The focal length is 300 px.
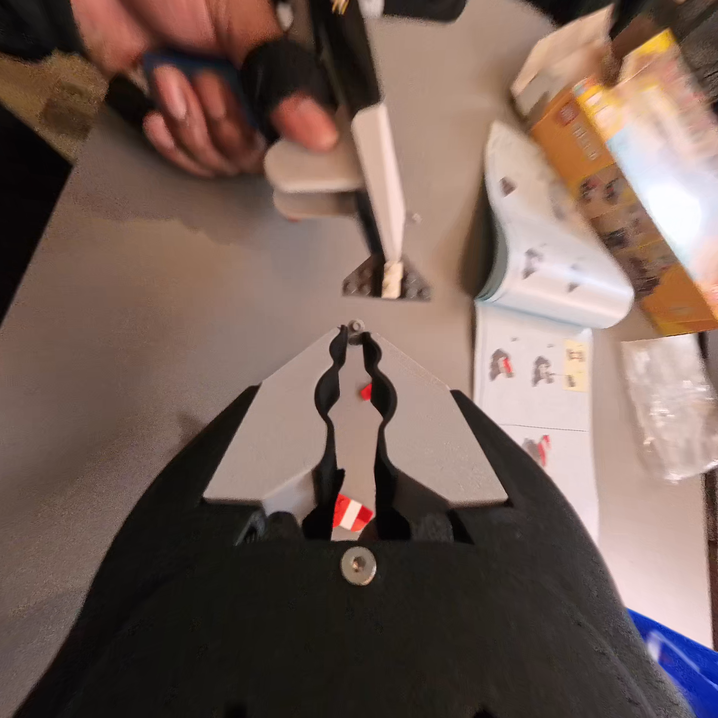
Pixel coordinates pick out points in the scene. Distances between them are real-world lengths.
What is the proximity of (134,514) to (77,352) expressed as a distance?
0.152 m

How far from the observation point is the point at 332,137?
0.134 m

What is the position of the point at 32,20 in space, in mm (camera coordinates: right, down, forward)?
(-143, -149, 132)

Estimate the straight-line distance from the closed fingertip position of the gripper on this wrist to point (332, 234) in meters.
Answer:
0.104

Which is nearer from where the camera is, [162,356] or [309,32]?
[309,32]

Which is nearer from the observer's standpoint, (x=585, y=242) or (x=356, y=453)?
(x=356, y=453)

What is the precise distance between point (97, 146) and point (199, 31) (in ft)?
0.336

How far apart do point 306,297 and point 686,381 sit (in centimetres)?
40.3

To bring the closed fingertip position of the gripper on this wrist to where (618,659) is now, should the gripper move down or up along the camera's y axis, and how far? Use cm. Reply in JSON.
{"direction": "down", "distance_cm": 5.9}

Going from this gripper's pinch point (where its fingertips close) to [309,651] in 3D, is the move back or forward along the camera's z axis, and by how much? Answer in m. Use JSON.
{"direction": "back", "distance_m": 0.111}

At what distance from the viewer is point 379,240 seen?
16.0cm

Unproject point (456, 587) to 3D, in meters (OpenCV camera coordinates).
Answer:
(0.016, 0.037, 0.048)

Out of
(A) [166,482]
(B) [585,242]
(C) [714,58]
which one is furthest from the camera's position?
(C) [714,58]

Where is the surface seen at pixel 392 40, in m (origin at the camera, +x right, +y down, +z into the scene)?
(0.029, -0.279, 0.264)

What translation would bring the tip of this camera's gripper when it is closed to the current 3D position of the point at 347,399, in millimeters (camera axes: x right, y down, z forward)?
(-7, 43, 54)

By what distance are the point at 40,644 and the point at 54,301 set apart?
0.168 m

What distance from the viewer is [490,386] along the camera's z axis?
0.244 m

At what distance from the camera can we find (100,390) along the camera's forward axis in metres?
0.164

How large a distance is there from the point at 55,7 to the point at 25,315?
0.138 metres

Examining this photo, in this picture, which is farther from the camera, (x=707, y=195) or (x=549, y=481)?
(x=707, y=195)

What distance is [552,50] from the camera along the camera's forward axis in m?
0.298

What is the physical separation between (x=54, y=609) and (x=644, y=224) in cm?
49.8

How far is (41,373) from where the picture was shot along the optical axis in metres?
0.157

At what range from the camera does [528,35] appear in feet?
1.066

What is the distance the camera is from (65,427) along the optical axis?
0.516 ft

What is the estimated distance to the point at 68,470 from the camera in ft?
0.509

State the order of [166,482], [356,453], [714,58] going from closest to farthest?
[166,482] < [356,453] < [714,58]
